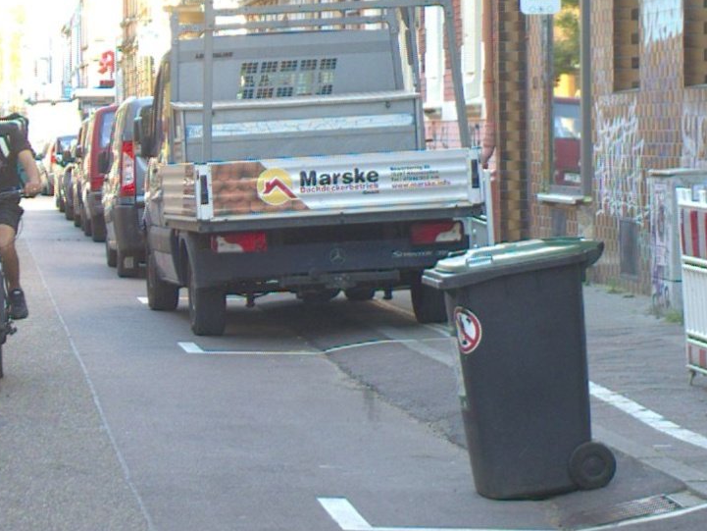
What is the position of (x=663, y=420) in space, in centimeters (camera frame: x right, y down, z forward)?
(158, 78, 1726)

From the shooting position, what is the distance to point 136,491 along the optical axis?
47.4 feet

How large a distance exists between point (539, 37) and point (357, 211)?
11253 mm

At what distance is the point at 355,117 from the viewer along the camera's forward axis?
2611cm

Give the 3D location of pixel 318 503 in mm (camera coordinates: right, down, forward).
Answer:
(-149, 992, 14213)

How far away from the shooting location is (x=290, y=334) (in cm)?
2563

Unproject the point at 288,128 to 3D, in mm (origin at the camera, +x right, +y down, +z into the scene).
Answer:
(-504, -1055, 26033)

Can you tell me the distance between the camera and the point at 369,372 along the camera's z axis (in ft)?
71.4

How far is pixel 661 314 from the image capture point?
25243mm

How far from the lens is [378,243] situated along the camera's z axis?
24604 mm

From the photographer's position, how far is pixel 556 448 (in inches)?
562

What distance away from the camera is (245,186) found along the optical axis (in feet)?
78.9

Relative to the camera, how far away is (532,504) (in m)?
14.3

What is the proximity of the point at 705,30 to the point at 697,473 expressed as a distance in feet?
38.5
